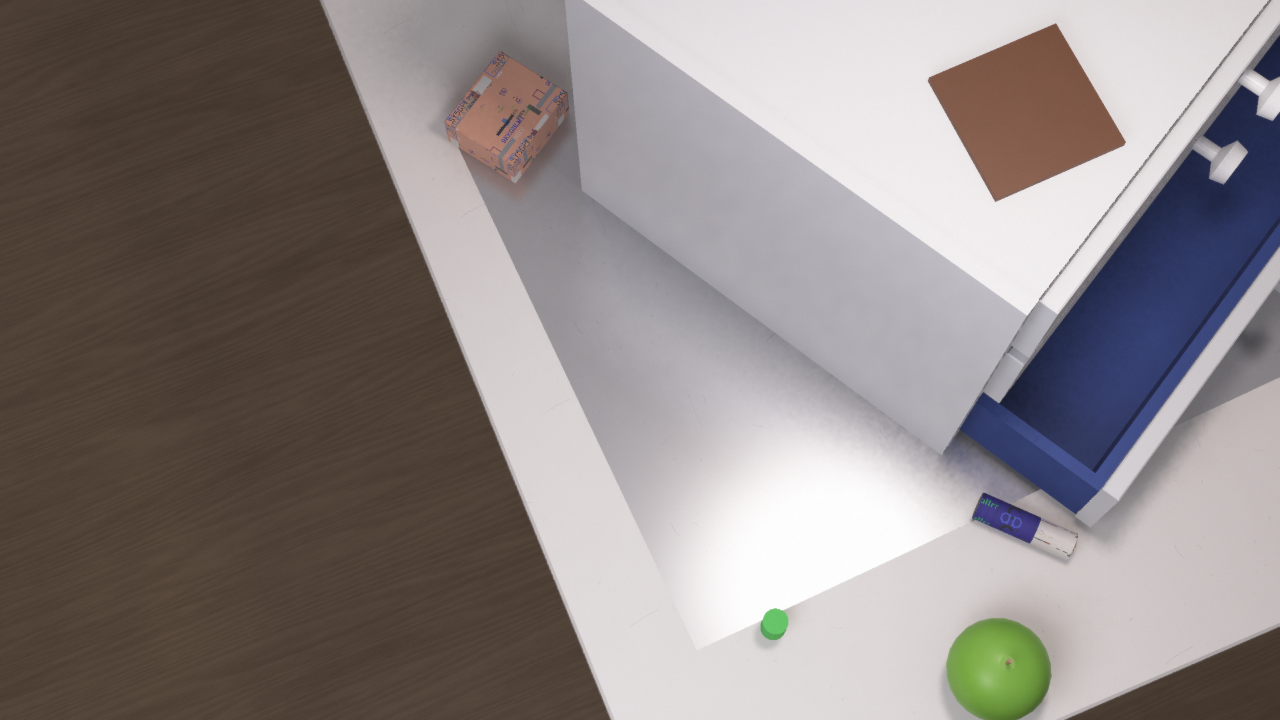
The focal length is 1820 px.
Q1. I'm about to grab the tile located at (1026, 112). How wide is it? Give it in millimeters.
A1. 76 mm

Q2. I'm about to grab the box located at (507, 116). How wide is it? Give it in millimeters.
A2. 62 mm

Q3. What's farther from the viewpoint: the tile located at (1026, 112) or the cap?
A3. the cap

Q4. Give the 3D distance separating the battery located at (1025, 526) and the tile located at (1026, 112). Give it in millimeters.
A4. 315 mm

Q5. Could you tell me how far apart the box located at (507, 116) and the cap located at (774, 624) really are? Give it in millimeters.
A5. 382 mm

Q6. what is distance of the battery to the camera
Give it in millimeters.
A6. 1152 mm

